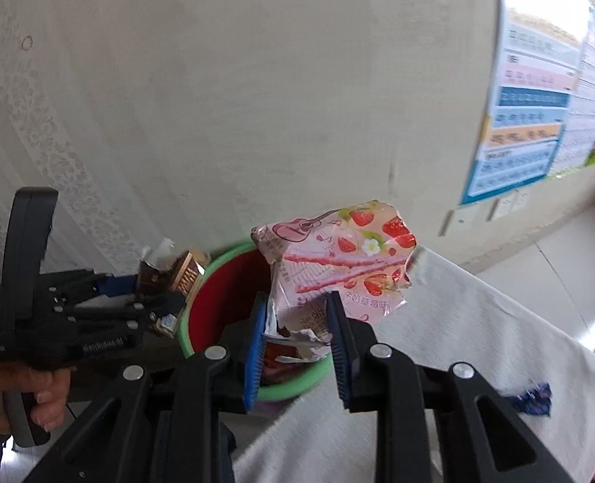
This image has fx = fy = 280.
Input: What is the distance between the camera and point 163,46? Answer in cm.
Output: around 20.9cm
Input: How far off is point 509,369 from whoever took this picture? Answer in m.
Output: around 0.262m
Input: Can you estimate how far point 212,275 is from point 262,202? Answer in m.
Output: around 0.141m
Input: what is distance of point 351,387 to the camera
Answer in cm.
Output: around 6.8cm
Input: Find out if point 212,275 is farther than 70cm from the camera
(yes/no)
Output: no
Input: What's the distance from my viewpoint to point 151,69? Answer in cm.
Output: around 22.3cm
